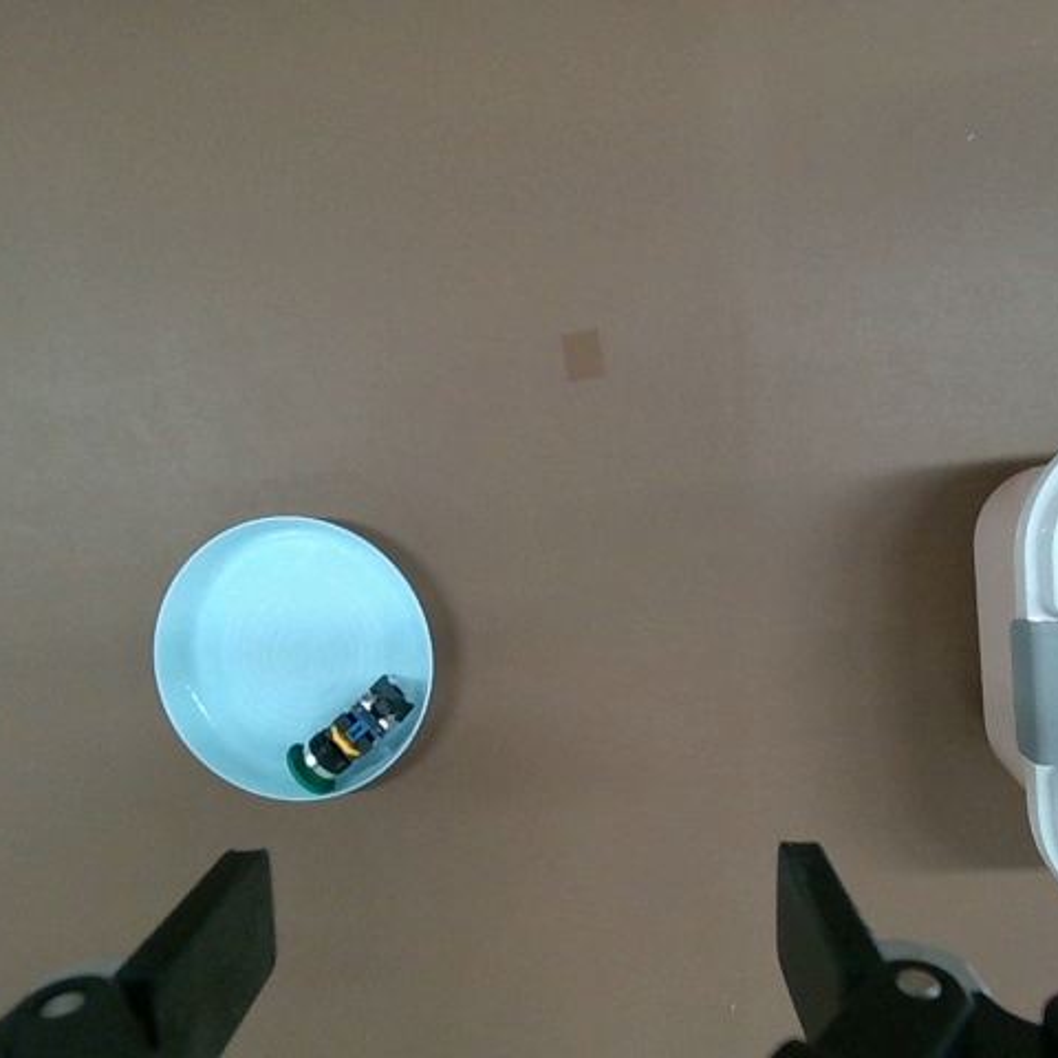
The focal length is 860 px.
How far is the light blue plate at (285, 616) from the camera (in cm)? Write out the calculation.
Physical span: about 18.1 cm
Edge pixels: (294, 519), (294, 799)
Apparent span = 799 - 519 = 280 px
Distance from the camera = focal length * physical span / apparent span = 860 * 18.1 / 280 = 55.6 cm
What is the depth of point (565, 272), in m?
0.53
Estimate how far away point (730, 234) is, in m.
0.52
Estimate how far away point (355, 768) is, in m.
0.55
